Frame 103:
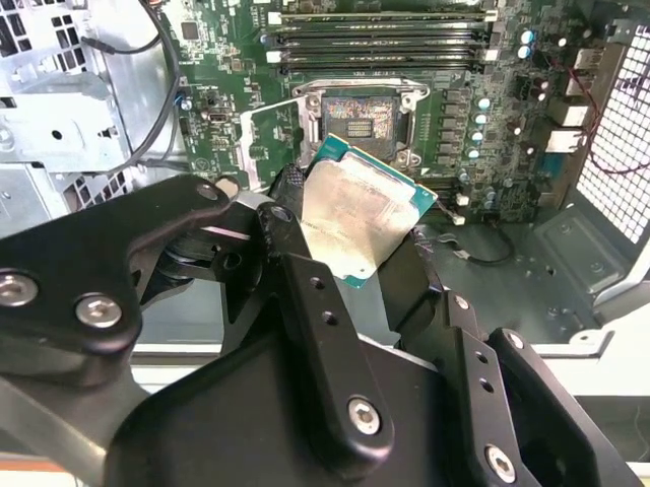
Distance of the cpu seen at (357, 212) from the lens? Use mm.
142
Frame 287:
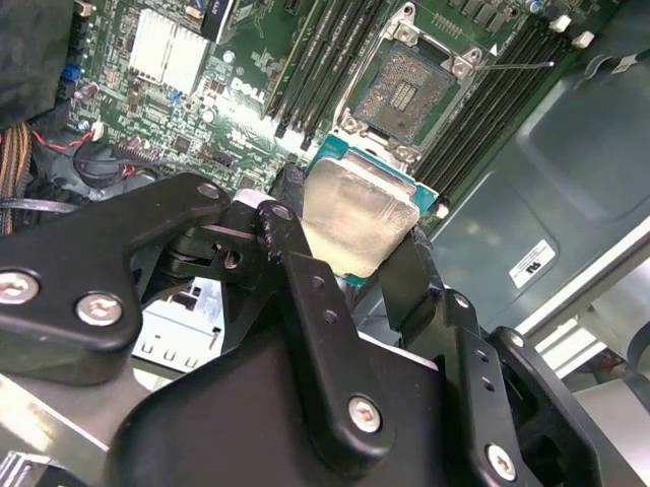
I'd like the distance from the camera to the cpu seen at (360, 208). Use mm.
141
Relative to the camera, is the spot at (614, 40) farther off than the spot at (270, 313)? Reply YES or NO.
YES
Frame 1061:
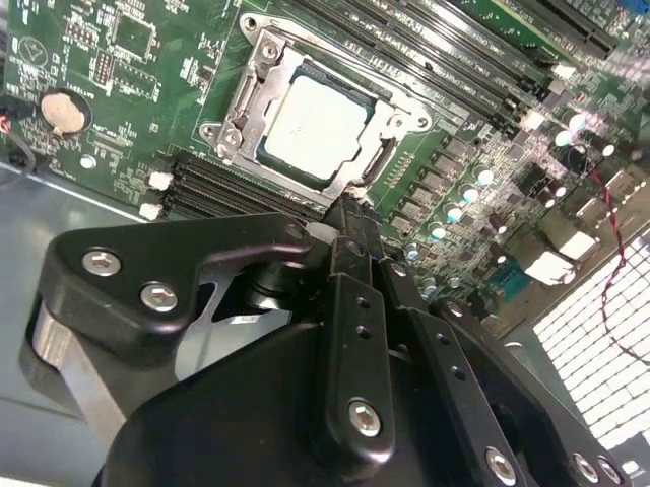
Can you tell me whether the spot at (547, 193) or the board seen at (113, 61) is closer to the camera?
board seen at (113, 61)
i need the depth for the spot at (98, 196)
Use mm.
225
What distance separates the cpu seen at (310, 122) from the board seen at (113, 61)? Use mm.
96
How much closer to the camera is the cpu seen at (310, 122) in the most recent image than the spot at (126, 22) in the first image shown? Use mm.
95
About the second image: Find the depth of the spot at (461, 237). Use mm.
318
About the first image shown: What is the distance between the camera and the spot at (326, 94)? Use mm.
301
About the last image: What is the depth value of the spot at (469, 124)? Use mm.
204
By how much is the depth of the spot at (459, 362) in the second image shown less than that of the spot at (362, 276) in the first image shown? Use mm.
71
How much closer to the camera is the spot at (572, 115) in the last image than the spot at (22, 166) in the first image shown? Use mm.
59
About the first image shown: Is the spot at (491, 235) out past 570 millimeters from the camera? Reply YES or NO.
NO
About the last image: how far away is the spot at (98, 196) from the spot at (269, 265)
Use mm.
168
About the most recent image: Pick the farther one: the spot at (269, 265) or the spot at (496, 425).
spot at (269, 265)
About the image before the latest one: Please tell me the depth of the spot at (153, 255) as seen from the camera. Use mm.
87
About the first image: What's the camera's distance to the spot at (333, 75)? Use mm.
294
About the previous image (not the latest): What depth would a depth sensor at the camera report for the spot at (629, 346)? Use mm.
339
